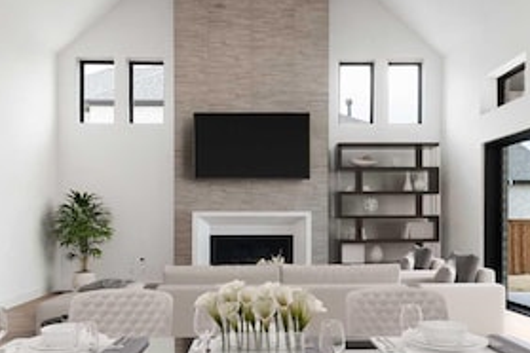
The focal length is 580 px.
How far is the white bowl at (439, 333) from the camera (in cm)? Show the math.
Edge pixels: (417, 332), (468, 332)
Real size ≈ 14.9 cm
Size in the image = 468 - 417 = 51 px
Depth = focal length · real size / size in the image = 580 · 14.9 / 51 = 169.5 cm
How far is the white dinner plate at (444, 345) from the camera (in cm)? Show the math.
Edge pixels: (407, 344), (486, 342)
Real size ≈ 23.9 cm
Size in the image = √((486 - 407)² + (344 - 342)²) = 79 px
Depth = focal length · real size / size in the image = 580 · 23.9 / 79 = 175.5 cm
